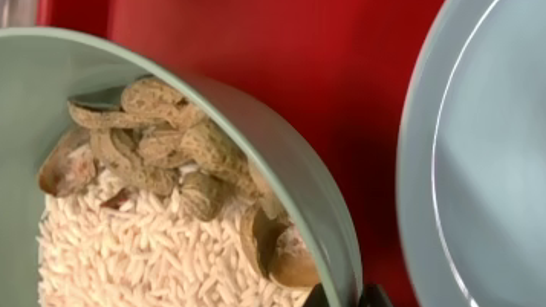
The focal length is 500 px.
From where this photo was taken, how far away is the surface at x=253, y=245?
About 12.4 cm
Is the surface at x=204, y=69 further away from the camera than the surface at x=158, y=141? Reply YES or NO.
YES
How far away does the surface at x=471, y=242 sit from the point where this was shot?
About 14.9 cm
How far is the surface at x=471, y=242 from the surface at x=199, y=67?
About 10.1 cm
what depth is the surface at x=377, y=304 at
About 7.9 cm
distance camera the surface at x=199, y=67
About 15.9 cm
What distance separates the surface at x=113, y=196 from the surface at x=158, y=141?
About 2.2 cm
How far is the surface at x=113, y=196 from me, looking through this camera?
About 13.9 cm
